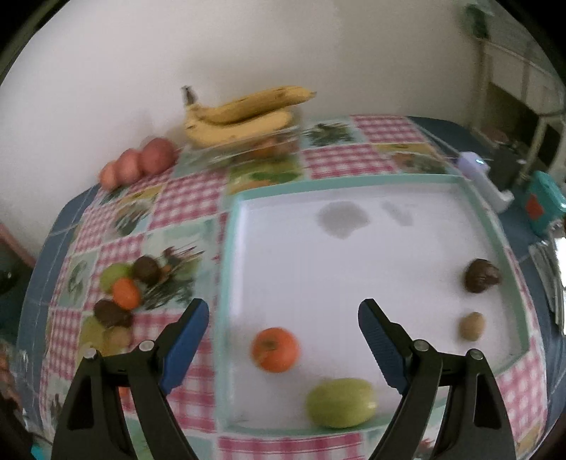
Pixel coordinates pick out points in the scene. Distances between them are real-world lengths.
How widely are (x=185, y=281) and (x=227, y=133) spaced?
20.9 centimetres

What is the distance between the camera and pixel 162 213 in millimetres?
291

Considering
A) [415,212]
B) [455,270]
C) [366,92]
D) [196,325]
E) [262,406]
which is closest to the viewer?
[196,325]

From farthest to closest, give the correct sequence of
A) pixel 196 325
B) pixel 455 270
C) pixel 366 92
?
pixel 366 92 → pixel 455 270 → pixel 196 325

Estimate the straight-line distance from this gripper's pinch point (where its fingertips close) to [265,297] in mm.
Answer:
67

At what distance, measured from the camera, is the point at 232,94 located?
35.2 centimetres

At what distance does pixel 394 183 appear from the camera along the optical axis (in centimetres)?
22.2

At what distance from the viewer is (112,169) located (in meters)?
0.365

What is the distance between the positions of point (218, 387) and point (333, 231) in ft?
0.589

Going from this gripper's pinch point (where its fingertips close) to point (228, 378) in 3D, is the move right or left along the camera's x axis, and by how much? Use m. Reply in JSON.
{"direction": "left", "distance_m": 0.044}

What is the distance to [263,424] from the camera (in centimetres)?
13.1

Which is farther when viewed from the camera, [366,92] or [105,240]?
[366,92]

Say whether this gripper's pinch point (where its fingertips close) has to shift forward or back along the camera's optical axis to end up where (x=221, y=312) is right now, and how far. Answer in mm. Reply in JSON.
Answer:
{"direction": "forward", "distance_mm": 35}

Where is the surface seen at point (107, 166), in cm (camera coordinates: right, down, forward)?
(-40.5, -17.8, 36.1)

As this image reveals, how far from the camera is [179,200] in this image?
300 mm

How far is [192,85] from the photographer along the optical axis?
1.069 ft

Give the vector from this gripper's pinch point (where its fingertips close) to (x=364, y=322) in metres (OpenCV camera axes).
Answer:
(0.040, 0.003, -0.032)

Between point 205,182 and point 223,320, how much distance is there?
0.757 feet

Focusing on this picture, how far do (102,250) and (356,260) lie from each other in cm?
38.7

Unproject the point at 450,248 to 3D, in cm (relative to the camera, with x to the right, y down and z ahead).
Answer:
(18.4, 0.5, 18.5)

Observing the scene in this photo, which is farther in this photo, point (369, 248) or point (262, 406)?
point (369, 248)

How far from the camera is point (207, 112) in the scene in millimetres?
288

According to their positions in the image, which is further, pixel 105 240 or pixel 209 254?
pixel 105 240

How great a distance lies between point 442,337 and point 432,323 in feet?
0.058

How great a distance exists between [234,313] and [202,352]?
0.168ft

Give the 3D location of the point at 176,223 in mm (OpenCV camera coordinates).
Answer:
(-144, -27, 272)

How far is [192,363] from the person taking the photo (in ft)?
0.559
